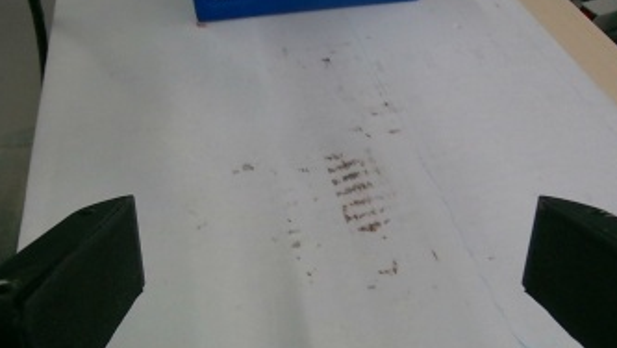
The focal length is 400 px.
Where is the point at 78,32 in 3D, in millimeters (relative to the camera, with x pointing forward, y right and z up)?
(393, -227, 140)

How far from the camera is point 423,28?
42.6 cm

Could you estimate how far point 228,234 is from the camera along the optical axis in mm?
277

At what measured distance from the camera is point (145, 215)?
281 millimetres

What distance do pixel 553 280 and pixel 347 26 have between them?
0.375 metres

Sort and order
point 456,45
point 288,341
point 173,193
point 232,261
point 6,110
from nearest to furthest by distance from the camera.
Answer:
1. point 288,341
2. point 232,261
3. point 173,193
4. point 456,45
5. point 6,110

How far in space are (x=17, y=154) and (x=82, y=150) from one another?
7.73 inches

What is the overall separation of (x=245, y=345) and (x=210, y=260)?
2.38 inches

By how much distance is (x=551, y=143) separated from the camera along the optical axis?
343mm

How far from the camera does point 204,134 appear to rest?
32.7 centimetres

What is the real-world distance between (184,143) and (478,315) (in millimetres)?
245

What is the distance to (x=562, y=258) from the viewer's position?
85 mm

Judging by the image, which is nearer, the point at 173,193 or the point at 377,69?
the point at 173,193

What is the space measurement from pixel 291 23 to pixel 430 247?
26.9cm

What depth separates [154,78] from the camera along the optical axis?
360mm

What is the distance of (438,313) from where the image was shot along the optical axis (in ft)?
0.832

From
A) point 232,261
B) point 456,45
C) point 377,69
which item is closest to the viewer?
point 232,261

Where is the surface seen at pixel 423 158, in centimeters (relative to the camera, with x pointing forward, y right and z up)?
(32.5, 9.1, 1.2)

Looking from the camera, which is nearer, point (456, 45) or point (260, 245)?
point (260, 245)

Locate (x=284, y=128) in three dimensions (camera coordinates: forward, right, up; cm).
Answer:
(33.5, -2.0, 3.7)

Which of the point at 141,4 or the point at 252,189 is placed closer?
the point at 252,189

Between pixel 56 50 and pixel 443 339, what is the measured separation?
40.9 centimetres

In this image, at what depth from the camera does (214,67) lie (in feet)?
1.225
